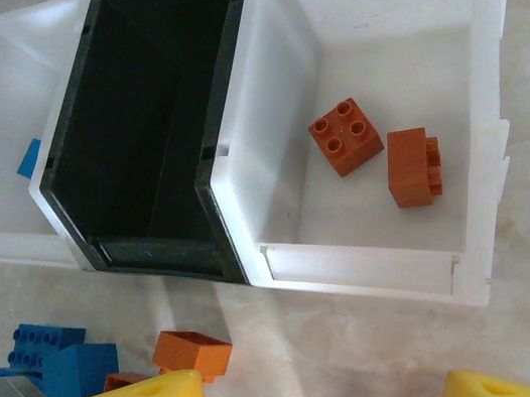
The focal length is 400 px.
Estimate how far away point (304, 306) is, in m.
0.237
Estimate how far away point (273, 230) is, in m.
0.215
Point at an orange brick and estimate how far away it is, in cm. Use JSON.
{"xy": [345, 135], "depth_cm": 22.7}
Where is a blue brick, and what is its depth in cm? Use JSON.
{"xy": [76, 370], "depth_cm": 24.9}
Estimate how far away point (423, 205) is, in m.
0.223
